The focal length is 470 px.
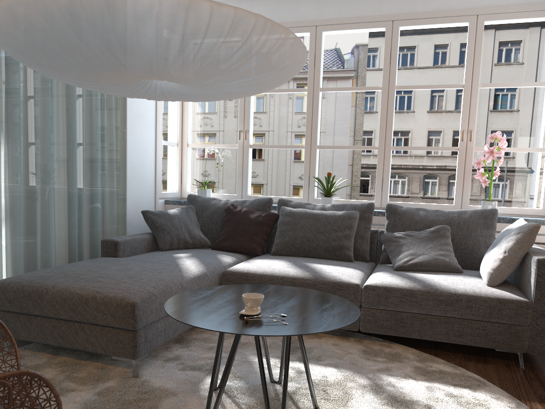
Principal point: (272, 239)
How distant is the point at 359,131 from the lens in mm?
57882

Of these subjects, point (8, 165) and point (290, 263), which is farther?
point (290, 263)

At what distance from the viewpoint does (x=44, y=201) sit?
3203mm

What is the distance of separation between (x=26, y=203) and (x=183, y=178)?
2.03 m

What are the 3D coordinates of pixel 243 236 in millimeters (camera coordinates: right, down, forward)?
(-236, -26, 3835)

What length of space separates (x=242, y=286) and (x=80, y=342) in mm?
890

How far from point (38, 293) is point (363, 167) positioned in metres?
58.7

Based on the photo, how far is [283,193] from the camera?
62392mm

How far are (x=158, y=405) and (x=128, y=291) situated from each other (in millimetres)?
642

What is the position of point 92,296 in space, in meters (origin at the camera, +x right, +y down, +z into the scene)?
(-0.92, 0.29, 2.40)

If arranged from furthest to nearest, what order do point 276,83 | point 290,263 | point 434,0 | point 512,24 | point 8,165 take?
point 512,24
point 434,0
point 290,263
point 8,165
point 276,83

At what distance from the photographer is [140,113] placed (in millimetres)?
4175

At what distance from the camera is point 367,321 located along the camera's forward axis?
116 inches

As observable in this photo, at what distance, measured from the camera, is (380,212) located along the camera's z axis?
4037mm

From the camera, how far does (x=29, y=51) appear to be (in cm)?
194

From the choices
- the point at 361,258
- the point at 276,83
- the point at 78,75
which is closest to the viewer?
the point at 78,75

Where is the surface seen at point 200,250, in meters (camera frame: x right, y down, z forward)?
(-0.58, 0.09, 3.84)

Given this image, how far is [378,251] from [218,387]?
2025 mm

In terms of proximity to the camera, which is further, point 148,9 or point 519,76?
point 519,76

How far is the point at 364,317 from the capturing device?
2949 millimetres

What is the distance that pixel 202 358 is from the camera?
265cm

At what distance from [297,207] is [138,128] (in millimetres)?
1586

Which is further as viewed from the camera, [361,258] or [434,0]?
[434,0]
